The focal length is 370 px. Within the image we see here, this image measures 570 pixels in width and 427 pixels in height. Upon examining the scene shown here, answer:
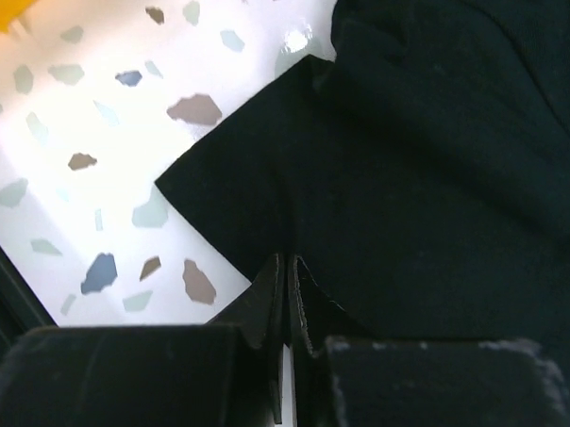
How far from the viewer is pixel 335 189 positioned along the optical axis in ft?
0.480

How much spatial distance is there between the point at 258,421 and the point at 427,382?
0.129 feet

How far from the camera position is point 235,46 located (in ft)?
0.495

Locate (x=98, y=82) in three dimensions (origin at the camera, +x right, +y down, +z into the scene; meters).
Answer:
(-0.078, -0.055, 0.156)

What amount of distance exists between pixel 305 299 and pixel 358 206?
60mm

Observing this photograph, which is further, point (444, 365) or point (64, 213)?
point (64, 213)

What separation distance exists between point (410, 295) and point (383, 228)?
0.029 metres

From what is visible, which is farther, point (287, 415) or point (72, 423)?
point (287, 415)

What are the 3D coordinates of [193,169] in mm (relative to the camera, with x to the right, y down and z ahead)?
(-37, -18, 153)

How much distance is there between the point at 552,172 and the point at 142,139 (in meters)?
0.154

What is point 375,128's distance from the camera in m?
0.134

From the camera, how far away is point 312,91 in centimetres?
14.6

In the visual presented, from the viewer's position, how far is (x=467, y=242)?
0.467 ft

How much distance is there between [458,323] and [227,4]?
0.158m

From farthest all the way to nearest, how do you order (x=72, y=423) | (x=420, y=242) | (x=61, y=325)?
(x=61, y=325) → (x=420, y=242) → (x=72, y=423)

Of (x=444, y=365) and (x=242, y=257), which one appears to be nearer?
(x=444, y=365)

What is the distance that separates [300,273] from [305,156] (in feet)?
0.164

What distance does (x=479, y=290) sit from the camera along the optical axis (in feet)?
0.472

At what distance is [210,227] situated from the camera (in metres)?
0.153

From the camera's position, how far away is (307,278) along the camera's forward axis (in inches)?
4.58

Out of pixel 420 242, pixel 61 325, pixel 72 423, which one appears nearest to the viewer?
pixel 72 423

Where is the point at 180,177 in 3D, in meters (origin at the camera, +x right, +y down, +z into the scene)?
(-0.043, -0.015, 0.154)

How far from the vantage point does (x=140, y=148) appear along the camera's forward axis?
0.512 ft
